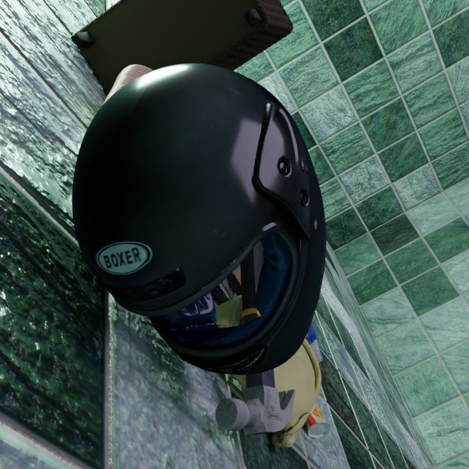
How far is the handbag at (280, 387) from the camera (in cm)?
85.2
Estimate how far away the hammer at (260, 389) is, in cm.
77.0
